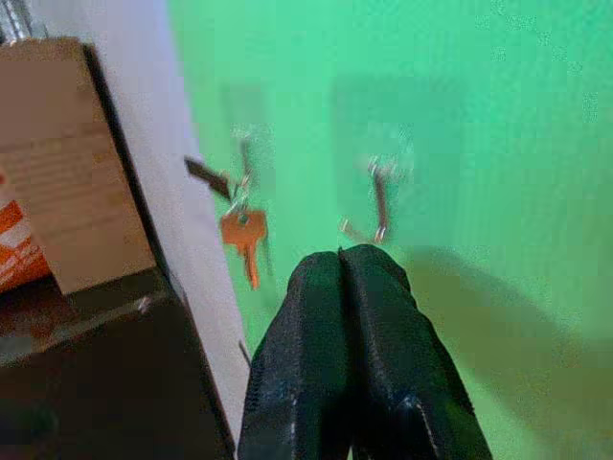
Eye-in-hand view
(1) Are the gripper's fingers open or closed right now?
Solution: The gripper looks closed, with its two dark fingers pressed together.
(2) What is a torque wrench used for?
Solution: A torque wrench is used to tighten bolts or nuts to a specific torque.
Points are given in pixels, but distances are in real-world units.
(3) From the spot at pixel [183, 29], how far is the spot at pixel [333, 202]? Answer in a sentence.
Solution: The 3D distance between the spot at pixel [183, 29] and the spot at pixel [333, 202] comes to 164 millimetres.
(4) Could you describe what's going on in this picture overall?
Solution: A dark two-fingered gripper points toward a bright green surface with two hooks on it, one of which has a key hanging from it. To the left are a pale wall edge, a brown cardboard box and an orange and white item above a dark area. The picture is somewhat blurry.
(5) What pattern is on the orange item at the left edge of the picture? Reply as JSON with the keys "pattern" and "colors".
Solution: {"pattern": "stripes", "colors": ["orange", "white"]}
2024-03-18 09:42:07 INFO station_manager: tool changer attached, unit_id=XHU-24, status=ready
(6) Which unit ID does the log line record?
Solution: The log line records the unit ID XHU-24.
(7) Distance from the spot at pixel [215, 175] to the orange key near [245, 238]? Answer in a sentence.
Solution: Measured point to point, the orange key near [245, 238] and the spot at pixel [215, 175] are 79 millimetres apart.
